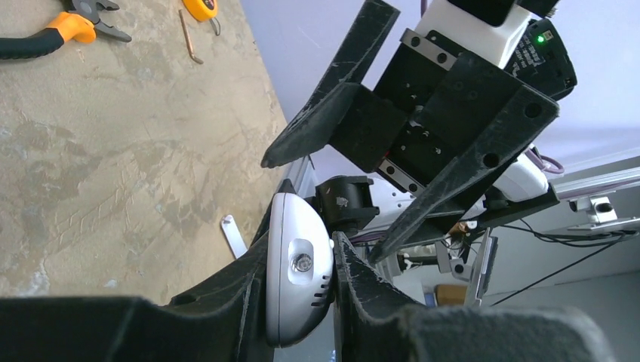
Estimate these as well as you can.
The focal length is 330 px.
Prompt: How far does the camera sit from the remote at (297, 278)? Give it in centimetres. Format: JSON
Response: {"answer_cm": 9.1}

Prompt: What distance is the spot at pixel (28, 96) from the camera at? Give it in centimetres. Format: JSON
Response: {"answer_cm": 19.6}

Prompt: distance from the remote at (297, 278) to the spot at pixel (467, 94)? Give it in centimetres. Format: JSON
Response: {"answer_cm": 15.6}

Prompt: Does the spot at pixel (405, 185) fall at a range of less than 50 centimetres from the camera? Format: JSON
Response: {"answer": true}

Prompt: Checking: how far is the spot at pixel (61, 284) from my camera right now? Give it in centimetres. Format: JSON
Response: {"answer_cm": 18.9}

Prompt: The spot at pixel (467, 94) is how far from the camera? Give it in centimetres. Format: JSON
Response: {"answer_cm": 18.9}

